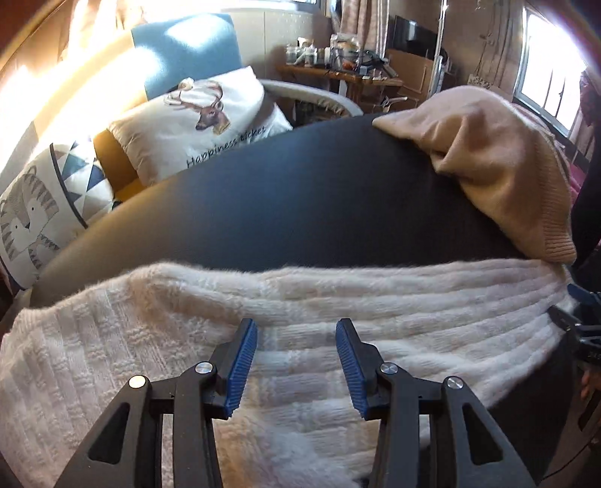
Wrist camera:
Point x=276, y=305 sits thirteen centimetres from the camera.
The dark table at pixel x=301, y=195 sits twenty-one centimetres from the camera.
The scene depth at the white knitted sweater at pixel x=307, y=313 is thirteen centimetres.
